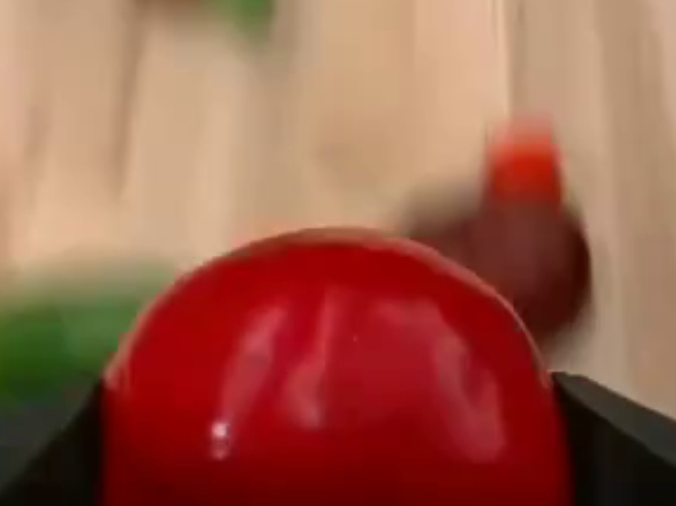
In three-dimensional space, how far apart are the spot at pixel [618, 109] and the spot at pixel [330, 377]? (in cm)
32.7
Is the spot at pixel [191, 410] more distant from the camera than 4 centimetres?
yes
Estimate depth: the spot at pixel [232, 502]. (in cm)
7.8
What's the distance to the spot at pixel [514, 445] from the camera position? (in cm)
8.6
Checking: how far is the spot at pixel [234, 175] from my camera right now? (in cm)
34.9
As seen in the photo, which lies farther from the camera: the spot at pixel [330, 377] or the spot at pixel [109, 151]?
spot at pixel [109, 151]
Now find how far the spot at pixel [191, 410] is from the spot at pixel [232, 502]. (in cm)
1.1
